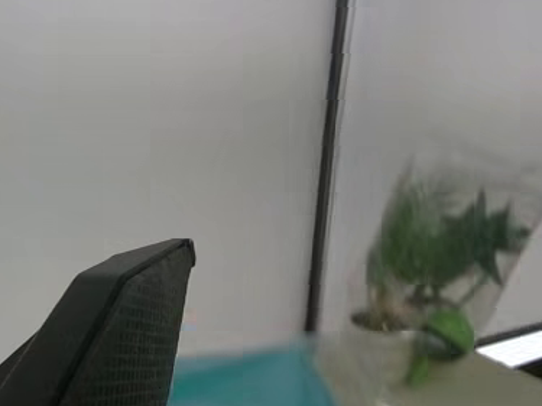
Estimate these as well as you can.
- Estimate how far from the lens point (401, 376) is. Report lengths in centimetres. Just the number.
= 71.9
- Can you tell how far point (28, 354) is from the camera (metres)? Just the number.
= 0.068
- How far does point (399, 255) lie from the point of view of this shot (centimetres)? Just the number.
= 69.1
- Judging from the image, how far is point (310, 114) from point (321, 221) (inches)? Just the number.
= 7.2
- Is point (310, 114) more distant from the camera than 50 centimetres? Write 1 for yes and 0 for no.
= 1
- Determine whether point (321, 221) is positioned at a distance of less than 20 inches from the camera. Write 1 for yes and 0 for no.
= 0
